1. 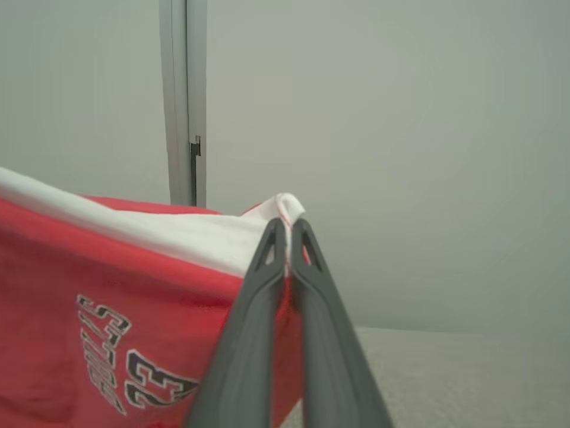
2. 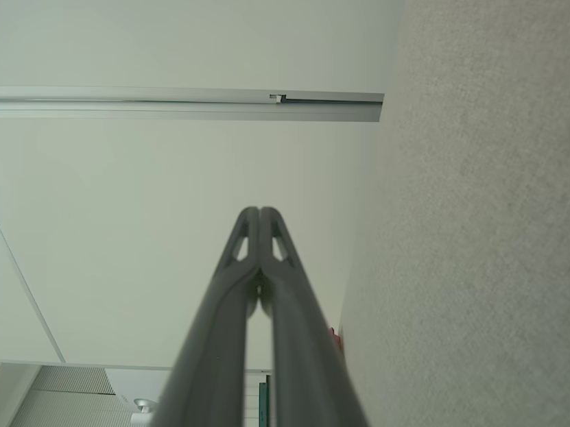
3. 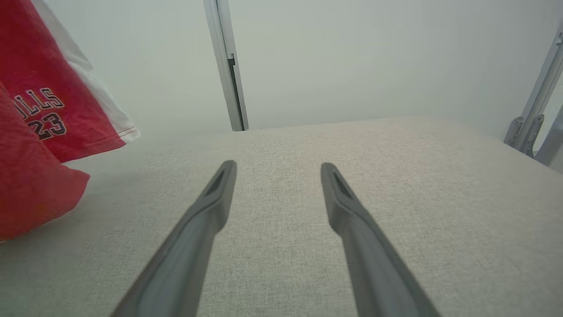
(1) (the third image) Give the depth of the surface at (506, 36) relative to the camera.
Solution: 59.8 centimetres.
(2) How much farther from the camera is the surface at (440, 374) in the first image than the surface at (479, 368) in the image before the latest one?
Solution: 6.1 centimetres.
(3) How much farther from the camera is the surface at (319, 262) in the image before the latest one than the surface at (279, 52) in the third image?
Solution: 32.6 centimetres.
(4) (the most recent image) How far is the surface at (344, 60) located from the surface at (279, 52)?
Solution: 20.1 centimetres.
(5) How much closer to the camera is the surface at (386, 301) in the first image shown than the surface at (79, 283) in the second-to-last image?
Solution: 39.2 centimetres.
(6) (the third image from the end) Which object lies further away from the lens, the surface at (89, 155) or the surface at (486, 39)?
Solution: The surface at (89, 155).
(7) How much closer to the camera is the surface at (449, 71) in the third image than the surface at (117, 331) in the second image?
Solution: 47.7 centimetres.
